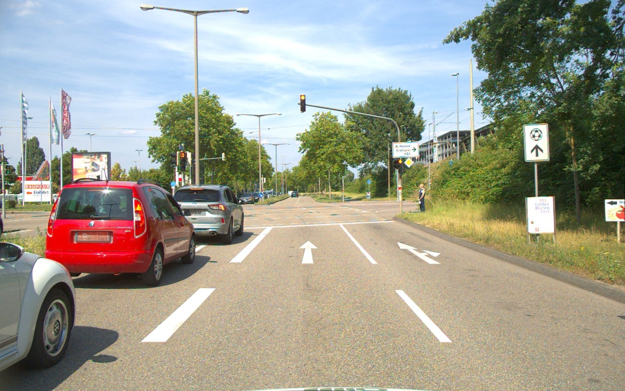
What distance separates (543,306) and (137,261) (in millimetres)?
5814

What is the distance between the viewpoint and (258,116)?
6242 centimetres

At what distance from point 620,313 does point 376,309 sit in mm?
3118

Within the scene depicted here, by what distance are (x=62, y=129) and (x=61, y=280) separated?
186 ft

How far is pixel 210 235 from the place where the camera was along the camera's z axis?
1474cm

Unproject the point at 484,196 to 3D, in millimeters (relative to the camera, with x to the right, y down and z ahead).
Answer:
(8159, 197, 25731)

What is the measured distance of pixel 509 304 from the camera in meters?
7.28

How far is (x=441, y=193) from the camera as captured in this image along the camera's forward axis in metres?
32.9

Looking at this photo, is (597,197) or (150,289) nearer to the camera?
(150,289)

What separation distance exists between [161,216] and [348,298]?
341 cm

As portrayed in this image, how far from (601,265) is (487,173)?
67.2 feet

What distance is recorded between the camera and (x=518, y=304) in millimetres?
7145

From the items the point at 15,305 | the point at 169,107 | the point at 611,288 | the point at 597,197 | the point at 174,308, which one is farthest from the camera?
the point at 169,107

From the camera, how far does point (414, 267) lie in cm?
1069

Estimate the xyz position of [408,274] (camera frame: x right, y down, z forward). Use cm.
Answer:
(170, 147, 988)

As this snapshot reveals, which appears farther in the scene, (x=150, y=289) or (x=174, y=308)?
(x=150, y=289)

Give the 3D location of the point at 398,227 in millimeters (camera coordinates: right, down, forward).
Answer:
(3385, 1397, 21918)

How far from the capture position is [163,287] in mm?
8316

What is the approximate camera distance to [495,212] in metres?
23.0

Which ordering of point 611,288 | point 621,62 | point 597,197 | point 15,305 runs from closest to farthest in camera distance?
point 15,305
point 611,288
point 621,62
point 597,197

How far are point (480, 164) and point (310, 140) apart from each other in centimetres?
4512

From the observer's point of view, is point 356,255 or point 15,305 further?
point 356,255

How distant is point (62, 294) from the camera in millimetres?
4597
